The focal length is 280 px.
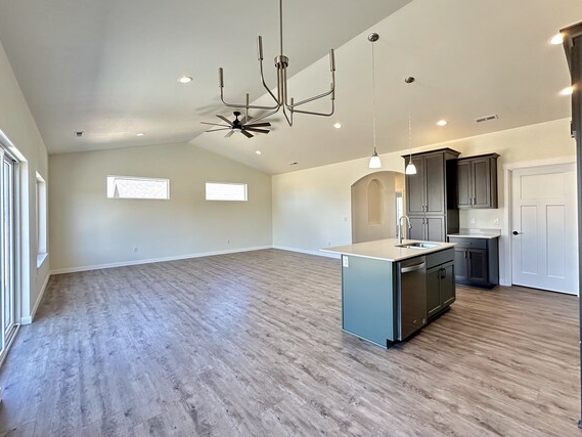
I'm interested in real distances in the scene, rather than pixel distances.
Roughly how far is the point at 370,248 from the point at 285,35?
2.45 m

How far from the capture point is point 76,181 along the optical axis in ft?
21.7

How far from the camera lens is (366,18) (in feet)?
9.24

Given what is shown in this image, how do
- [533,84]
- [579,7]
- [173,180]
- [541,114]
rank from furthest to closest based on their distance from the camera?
[173,180], [541,114], [533,84], [579,7]

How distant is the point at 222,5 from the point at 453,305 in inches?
174

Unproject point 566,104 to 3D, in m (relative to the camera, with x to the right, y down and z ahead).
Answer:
(3.86, -1.60, 3.94)

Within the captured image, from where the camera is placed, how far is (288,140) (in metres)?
6.90

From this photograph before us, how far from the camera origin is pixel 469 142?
17.5 feet

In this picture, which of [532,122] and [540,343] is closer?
[540,343]

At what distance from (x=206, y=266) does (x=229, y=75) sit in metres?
4.89

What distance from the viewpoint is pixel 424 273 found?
10.3 feet

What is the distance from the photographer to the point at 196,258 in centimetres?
833

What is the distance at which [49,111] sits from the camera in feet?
12.0

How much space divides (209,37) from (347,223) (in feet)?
20.1

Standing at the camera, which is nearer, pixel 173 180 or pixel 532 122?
pixel 532 122

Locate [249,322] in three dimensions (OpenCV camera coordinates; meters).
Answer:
(-0.52, 1.29, 3.55)

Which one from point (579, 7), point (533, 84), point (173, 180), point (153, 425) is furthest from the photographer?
point (173, 180)

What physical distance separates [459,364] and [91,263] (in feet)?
25.1

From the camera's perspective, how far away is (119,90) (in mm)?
3384

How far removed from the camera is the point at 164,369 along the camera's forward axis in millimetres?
2539

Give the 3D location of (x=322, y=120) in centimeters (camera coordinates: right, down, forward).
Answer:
(62, -193, 550)

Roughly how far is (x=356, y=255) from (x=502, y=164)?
152 inches
